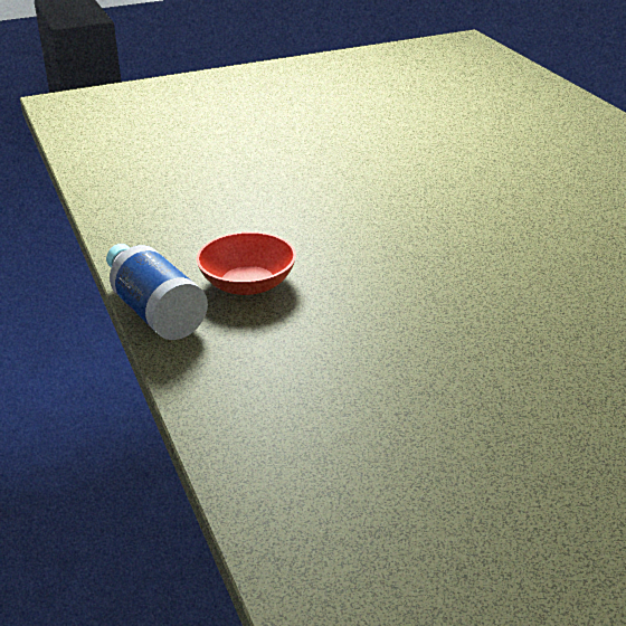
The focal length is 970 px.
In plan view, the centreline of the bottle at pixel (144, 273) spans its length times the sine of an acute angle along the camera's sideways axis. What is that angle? 35°
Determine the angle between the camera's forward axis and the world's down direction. 57°
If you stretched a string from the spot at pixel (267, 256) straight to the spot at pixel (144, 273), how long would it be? 6.8 inches
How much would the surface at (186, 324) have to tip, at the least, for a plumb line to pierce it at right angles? 90°
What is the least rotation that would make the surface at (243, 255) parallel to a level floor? 45°
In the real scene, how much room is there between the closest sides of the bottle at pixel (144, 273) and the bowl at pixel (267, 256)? 1.0 inches
